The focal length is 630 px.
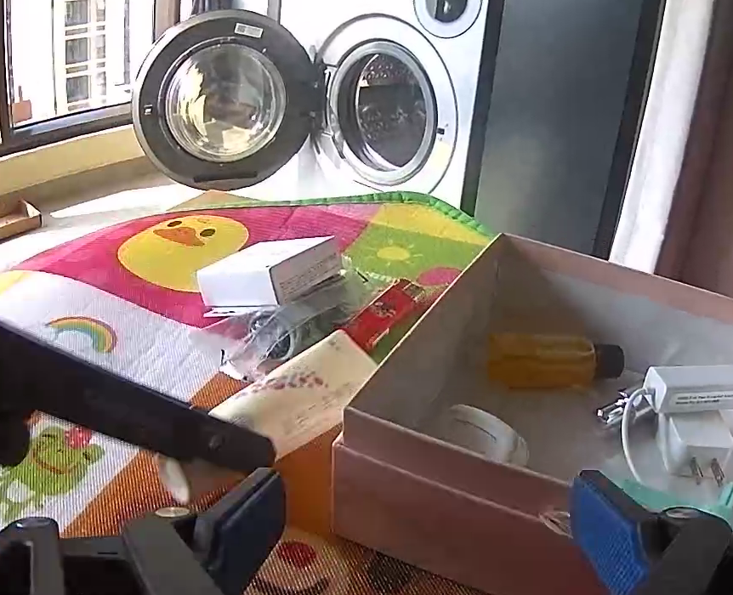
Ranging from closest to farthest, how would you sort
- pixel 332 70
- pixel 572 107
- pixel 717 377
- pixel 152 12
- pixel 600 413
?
pixel 717 377
pixel 600 413
pixel 572 107
pixel 332 70
pixel 152 12

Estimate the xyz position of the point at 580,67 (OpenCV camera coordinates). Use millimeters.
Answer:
(423, -471, 1172)

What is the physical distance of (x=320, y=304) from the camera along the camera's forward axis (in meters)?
0.382

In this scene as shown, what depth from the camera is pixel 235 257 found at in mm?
422

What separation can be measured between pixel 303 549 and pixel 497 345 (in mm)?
163

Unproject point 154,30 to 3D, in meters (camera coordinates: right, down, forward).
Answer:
(-0.821, -1.016, 2.169)

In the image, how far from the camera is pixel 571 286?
1.207 feet

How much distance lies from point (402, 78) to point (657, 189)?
0.724m

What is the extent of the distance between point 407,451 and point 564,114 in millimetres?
1174

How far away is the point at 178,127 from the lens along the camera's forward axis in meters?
1.630

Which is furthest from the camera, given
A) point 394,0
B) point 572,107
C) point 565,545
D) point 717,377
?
point 394,0

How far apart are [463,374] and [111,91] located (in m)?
2.330

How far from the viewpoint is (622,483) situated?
0.271 m

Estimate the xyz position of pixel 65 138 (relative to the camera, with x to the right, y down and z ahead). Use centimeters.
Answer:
(-109.2, -58.0, 206.0)

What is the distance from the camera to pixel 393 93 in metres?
1.610

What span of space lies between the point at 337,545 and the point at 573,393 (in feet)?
0.555

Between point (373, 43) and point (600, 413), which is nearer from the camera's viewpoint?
point (600, 413)

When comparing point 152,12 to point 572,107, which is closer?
point 572,107

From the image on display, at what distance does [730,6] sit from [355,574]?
1.276 meters

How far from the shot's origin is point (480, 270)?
0.352 metres

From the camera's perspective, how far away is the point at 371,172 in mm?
1651

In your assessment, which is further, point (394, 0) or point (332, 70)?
point (332, 70)

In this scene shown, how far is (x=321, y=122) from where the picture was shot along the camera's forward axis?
5.655 feet
